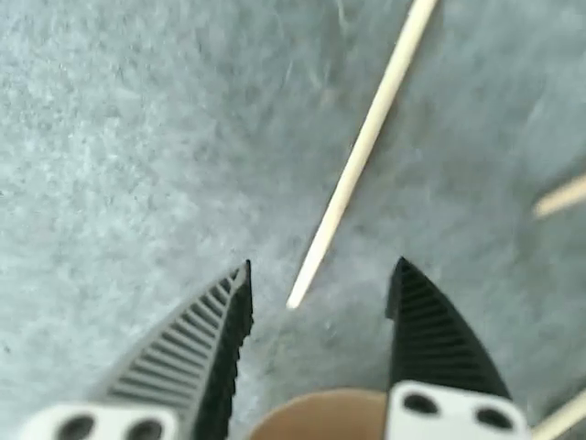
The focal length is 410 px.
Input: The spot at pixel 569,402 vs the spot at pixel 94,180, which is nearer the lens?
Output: The spot at pixel 569,402 is closer.
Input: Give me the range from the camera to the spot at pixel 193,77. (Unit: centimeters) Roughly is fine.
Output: 16 cm, roughly.
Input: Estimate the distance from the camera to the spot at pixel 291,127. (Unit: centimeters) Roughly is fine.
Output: Roughly 15 cm.
